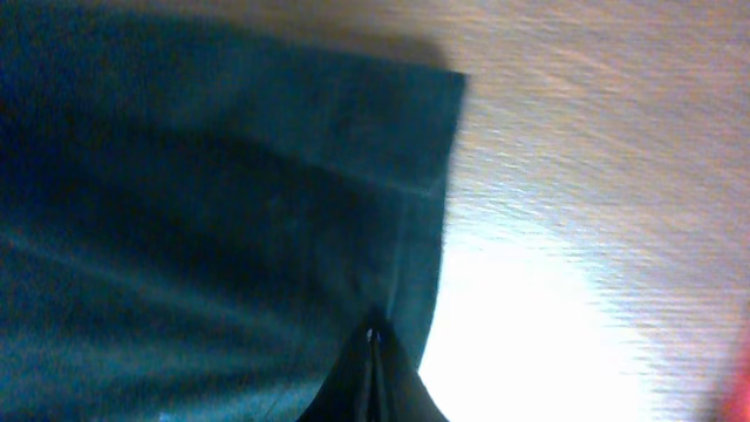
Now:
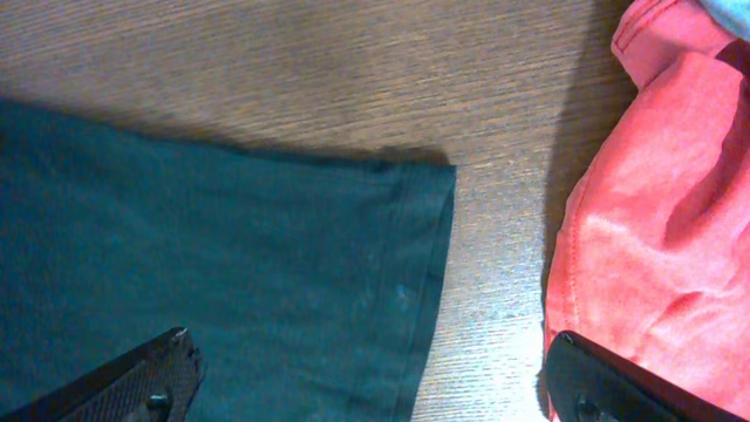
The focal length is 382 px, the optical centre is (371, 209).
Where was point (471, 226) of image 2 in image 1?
[685, 70]
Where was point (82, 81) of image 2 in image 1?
out of view
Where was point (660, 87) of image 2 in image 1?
out of view
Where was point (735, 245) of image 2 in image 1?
out of view
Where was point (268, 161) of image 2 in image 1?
out of view
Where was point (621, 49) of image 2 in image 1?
out of view
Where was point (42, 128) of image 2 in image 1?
out of view
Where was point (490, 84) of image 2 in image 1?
out of view
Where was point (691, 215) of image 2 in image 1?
out of view
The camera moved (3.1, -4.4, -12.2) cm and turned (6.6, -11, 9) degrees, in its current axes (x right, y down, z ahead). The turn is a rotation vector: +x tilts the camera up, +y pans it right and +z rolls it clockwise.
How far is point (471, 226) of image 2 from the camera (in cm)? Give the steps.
Match in image 1: (685, 70)
Lens distortion: small
Without the rotation = (685, 70) rotated by (-6.6, 11, -9) degrees = (783, 36)
Parallax in x = 783 - 471 = 312 px
Pixels from centre = 783 - 371 = 412 px
Depth = (focal length · move right - pixels from centre · move ahead) / parallax = (382 · 3.1 - 412 · (-12.2)) / 312 = (1184.2 - (-5026.4)) / 312 = 6210.6 / 312 = 19.9 cm
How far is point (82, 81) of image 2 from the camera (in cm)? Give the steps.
Match in image 1: out of view, so can't triangulate
Depth by eye ≈ 21.2 cm
